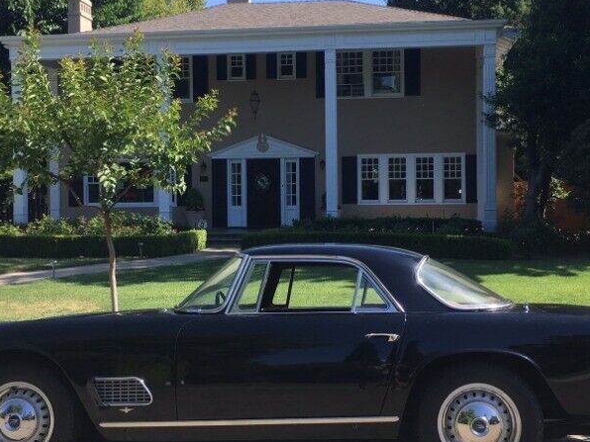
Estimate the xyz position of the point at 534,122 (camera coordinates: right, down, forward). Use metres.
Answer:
(6.03, -2.50, 20.14)

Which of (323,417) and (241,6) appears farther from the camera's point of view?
(241,6)

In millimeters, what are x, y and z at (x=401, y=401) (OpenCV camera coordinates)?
(660, 1121, 4995)

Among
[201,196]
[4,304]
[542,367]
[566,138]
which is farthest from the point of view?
[201,196]

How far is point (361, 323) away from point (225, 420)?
1056 millimetres

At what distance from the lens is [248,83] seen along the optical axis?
2509 cm

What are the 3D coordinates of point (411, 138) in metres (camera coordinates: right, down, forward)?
(3.52, -2.49, 24.19)

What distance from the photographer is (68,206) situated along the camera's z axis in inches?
993

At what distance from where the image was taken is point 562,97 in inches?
766

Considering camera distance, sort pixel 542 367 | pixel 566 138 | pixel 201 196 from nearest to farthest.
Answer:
pixel 542 367, pixel 566 138, pixel 201 196

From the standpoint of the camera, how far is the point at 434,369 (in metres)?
5.05

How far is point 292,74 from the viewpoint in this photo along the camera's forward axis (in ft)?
81.1

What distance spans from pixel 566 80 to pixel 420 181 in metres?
6.13

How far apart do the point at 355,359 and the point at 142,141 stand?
383 cm

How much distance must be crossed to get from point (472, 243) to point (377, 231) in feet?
8.10

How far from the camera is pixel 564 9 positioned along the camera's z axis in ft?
62.7

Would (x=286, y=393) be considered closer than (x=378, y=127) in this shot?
Yes

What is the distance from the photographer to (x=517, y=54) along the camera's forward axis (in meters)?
19.9

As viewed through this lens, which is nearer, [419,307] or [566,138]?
[419,307]

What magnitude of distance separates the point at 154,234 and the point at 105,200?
36.9ft

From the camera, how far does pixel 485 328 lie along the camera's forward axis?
502cm

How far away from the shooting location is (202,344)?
512 centimetres

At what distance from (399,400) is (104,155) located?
428cm
